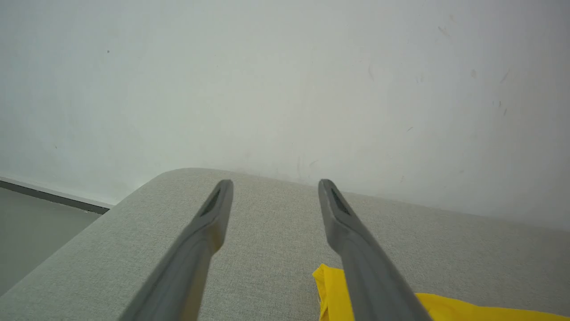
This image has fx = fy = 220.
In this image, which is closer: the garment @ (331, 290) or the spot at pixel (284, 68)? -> The garment @ (331, 290)
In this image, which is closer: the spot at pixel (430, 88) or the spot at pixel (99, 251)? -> The spot at pixel (99, 251)
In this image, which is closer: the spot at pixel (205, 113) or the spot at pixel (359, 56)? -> The spot at pixel (359, 56)
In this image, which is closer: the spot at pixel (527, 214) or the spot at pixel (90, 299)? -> The spot at pixel (90, 299)
